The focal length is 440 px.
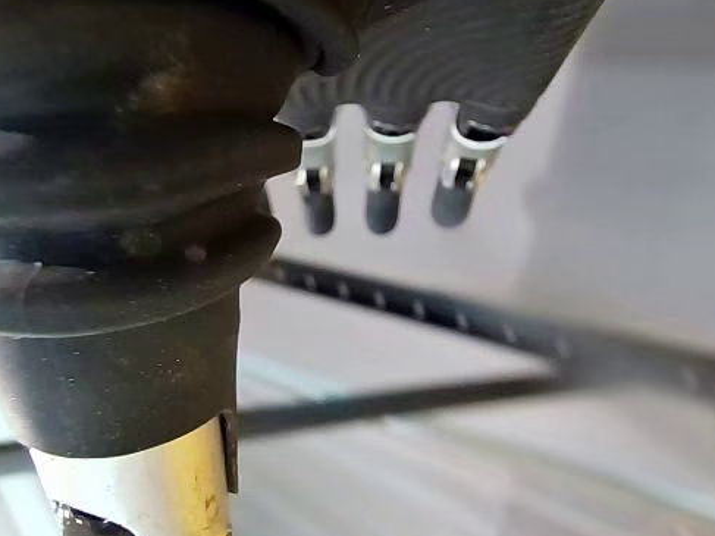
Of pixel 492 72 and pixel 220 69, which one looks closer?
pixel 220 69

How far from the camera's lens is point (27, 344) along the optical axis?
0.057 m

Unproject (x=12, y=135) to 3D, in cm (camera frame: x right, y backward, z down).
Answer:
(-3.7, -4.5, -1.4)

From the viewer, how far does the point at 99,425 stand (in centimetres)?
6.4

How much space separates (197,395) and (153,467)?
1.5 cm

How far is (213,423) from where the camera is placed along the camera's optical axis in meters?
0.076

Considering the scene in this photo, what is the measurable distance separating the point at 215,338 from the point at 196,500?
0.033m

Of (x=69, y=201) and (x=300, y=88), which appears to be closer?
(x=69, y=201)

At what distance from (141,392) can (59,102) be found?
1.62 inches

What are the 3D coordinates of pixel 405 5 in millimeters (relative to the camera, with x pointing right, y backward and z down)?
(7, -69, -40)

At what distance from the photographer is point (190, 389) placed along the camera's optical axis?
69mm

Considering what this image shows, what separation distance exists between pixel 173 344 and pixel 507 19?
0.071 meters

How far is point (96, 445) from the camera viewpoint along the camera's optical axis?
0.215ft

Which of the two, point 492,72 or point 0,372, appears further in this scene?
point 492,72

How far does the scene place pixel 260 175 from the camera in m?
0.063

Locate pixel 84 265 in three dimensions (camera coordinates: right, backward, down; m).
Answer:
(-0.035, -0.054, 0.000)

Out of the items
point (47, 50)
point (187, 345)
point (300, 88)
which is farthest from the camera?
point (300, 88)

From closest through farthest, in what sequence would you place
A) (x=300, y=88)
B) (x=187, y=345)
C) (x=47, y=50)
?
(x=47, y=50) → (x=187, y=345) → (x=300, y=88)

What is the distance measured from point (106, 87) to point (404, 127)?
0.336 ft

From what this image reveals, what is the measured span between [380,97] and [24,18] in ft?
0.219

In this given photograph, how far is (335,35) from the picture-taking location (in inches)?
2.47

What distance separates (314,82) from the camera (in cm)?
8.7

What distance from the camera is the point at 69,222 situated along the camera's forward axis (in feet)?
0.161
